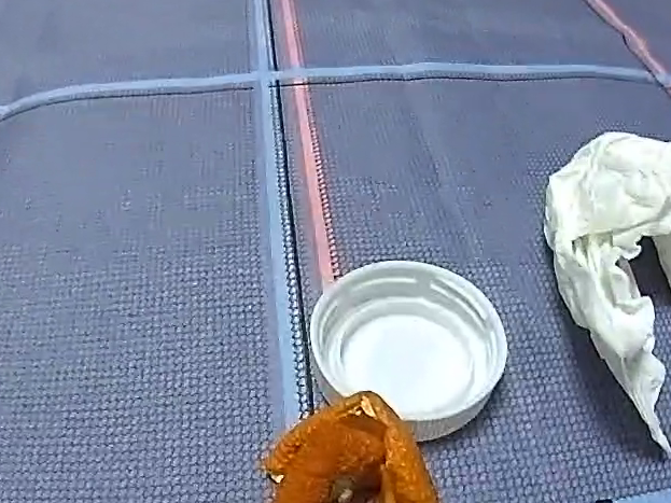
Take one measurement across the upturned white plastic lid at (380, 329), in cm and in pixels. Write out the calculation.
True span ≈ 4.0 cm
Opposite edges: (317, 300), (497, 385)
Span in the image = √((497 − 317)² + (385 − 300)²) = 199 px
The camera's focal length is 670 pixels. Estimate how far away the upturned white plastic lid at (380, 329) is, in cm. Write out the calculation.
Depth = focal length × true span ÷ span in the image = 670 × 4.0 ÷ 199 = 13.5 cm
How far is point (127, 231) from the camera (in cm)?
16.6
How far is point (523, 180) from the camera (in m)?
0.18
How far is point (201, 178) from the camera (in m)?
0.18
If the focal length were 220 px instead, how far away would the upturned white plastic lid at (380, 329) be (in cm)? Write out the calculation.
Depth = focal length × true span ÷ span in the image = 220 × 4.0 ÷ 199 = 4.4 cm
